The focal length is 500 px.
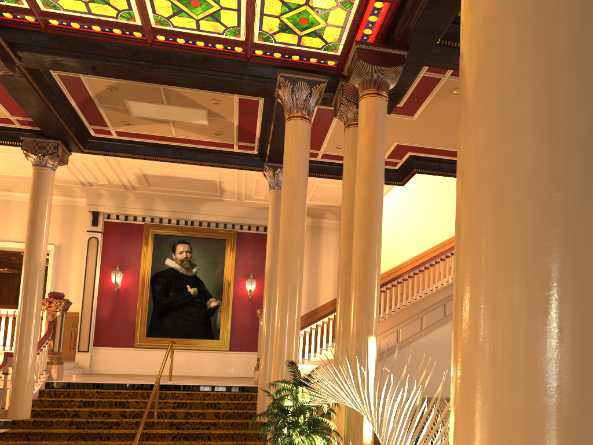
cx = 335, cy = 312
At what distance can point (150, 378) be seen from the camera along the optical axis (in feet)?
39.8

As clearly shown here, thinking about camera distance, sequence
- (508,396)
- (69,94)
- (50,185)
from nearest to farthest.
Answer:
(508,396), (69,94), (50,185)

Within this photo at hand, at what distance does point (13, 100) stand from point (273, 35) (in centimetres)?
492

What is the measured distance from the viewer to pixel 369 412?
1.48 metres

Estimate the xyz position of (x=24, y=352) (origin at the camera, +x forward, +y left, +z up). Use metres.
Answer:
(8.74, 5.41, -0.70)

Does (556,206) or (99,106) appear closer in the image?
(556,206)

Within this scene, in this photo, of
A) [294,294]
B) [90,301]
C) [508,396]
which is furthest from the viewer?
[90,301]

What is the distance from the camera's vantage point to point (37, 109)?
789 centimetres

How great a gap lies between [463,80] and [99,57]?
6.92m

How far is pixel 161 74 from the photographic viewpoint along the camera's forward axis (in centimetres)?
677

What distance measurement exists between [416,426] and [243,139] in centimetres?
718

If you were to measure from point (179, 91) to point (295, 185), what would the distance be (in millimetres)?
2828

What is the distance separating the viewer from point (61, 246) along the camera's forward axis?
13789mm

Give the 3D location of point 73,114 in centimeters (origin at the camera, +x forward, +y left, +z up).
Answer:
(858, 453, 337)

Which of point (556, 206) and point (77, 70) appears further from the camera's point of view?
point (77, 70)

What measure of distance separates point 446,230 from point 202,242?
754cm

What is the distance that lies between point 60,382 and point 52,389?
0.76 ft

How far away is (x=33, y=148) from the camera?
890 cm

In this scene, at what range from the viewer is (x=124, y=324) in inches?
541

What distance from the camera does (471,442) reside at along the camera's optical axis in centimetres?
102

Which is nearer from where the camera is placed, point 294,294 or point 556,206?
point 556,206

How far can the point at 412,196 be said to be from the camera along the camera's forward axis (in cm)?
1593

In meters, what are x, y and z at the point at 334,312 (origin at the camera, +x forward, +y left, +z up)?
(11.23, 0.04, 0.01)
